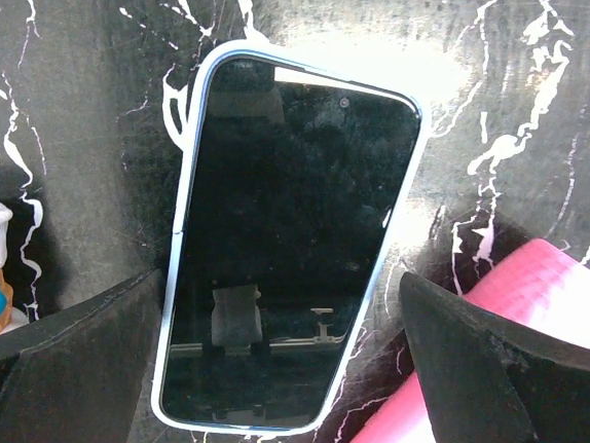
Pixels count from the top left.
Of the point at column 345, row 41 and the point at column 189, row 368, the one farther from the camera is the point at column 189, row 368.
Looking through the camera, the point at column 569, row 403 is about 6.2 cm away.
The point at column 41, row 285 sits 14.7 cm from the camera.
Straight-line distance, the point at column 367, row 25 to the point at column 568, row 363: 10.9 cm.
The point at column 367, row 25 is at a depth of 13.0 cm.
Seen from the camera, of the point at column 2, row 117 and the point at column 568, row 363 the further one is the point at column 2, row 117.
